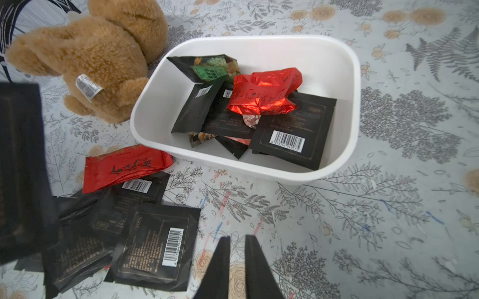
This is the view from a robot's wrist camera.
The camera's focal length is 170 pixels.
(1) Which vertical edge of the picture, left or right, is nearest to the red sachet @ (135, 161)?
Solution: left
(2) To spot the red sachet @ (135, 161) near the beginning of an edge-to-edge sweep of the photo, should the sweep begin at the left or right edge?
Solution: left
